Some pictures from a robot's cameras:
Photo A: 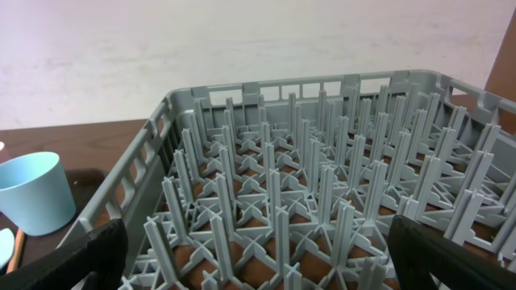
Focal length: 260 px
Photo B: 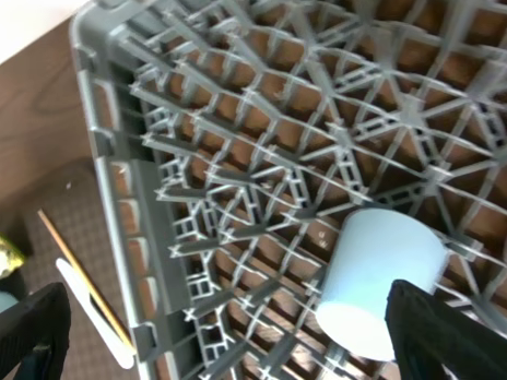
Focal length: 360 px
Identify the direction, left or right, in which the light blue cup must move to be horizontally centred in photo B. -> left
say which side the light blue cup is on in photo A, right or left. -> left
